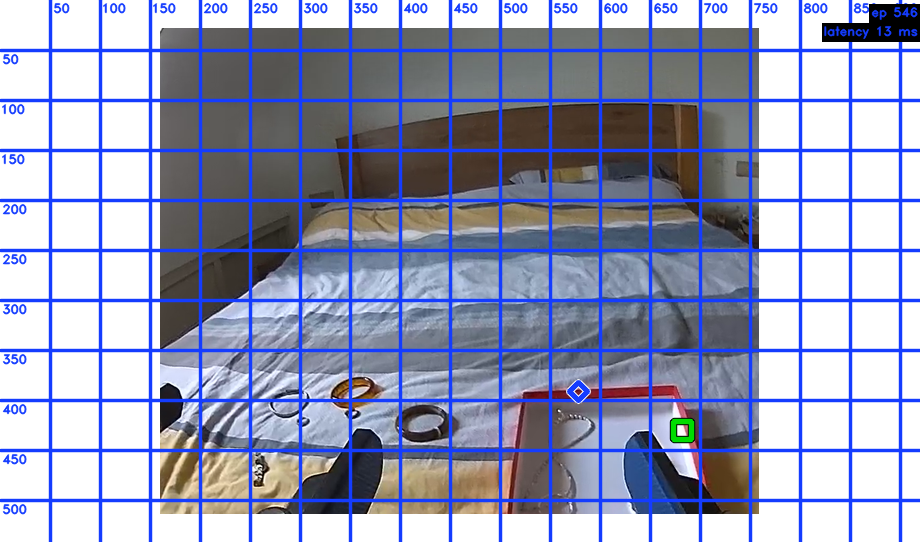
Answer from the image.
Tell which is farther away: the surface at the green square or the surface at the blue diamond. the surface at the blue diamond
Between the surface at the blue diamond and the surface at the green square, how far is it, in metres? ~0.15 metres
